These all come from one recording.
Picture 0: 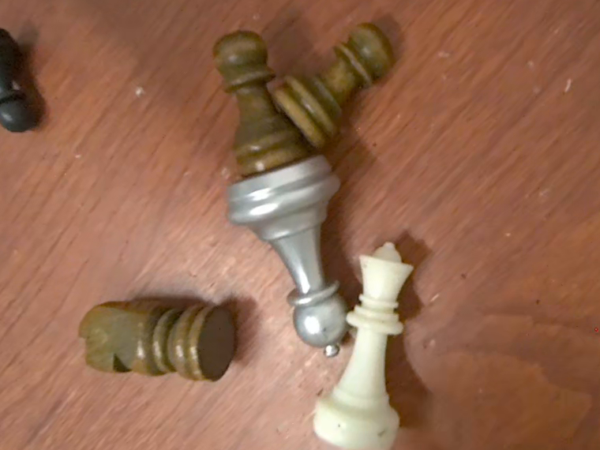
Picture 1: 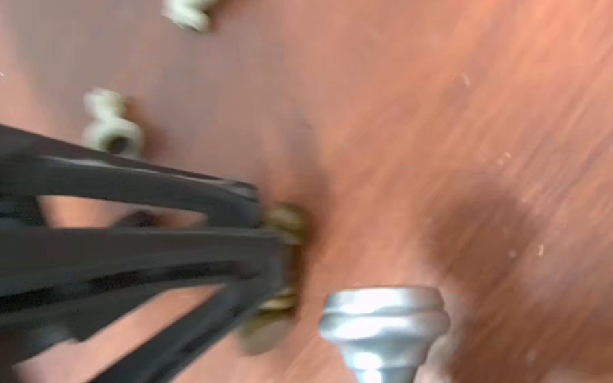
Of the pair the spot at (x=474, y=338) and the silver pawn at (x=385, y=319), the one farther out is the spot at (x=474, y=338).
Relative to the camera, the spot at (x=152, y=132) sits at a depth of 19.0 centimetres.
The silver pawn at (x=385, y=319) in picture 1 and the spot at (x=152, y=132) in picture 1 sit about 13.6 centimetres from each other.
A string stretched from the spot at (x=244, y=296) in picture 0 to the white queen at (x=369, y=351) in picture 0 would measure 3.7 centimetres.
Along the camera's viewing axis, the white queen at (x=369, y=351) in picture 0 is 11.5 centimetres out.
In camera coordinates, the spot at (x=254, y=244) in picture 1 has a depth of 12.6 centimetres.
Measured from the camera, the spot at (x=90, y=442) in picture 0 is 15.5 centimetres away.
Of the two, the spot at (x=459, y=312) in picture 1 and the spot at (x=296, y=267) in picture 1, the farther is the spot at (x=296, y=267) in picture 1.
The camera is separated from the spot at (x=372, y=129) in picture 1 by 12.4 centimetres.
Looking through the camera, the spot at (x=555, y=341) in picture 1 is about 9.2 centimetres away.
